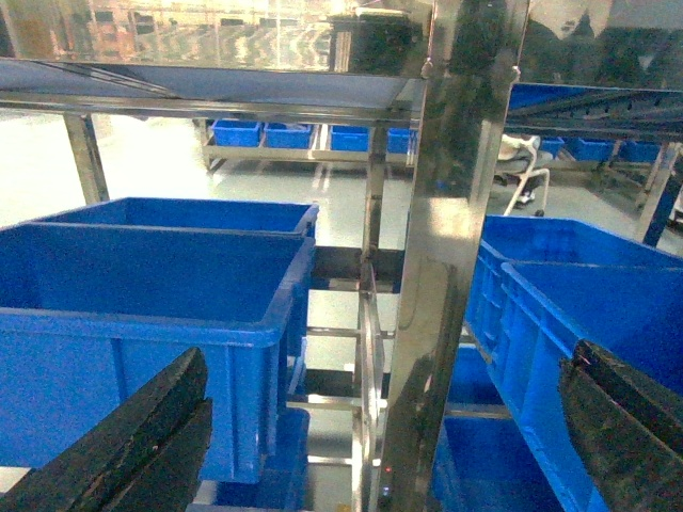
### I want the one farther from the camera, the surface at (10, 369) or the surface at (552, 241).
The surface at (552, 241).

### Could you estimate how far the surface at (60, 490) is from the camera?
6.4 centimeters.

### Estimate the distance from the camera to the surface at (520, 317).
53.2 centimeters.

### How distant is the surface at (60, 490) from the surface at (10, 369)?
40.3 centimeters.

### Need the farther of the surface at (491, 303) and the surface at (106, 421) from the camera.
The surface at (491, 303).

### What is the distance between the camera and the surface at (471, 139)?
18.7 centimeters.

